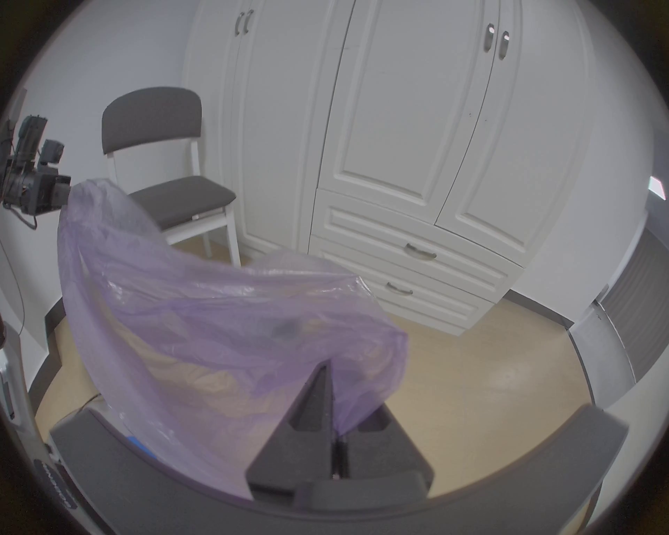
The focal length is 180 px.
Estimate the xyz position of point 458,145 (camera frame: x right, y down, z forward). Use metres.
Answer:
(0.330, -0.328, 0.363)

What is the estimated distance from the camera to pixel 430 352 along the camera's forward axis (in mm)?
665

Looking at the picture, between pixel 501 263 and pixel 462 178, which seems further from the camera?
pixel 501 263

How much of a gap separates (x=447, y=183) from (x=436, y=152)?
92 mm

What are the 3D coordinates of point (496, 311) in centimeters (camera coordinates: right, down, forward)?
(108.4, 28.7, 94.2)

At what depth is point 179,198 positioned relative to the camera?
385 mm

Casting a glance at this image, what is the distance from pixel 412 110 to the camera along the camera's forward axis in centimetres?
35.6

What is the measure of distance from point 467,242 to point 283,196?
0.657 meters

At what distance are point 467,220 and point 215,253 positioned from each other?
44.97 inches

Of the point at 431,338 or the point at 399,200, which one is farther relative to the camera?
the point at 431,338

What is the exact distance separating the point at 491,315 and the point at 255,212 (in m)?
1.445

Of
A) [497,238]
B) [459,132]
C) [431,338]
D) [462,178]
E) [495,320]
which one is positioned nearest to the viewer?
[459,132]

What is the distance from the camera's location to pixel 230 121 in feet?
1.654

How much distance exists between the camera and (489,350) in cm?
69.7

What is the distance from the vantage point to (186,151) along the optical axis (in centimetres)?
63.1

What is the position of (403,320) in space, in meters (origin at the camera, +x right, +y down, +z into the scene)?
(0.312, 0.238, 0.773)

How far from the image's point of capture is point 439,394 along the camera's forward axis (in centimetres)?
52.4

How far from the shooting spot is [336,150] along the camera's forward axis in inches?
19.02

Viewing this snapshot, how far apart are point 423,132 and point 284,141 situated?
424 mm

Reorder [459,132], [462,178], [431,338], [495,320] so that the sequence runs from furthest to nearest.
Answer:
[495,320] → [431,338] → [462,178] → [459,132]

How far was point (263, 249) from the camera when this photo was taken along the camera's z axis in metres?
0.825

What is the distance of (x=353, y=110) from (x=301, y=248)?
0.530m

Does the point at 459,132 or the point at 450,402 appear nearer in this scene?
the point at 459,132
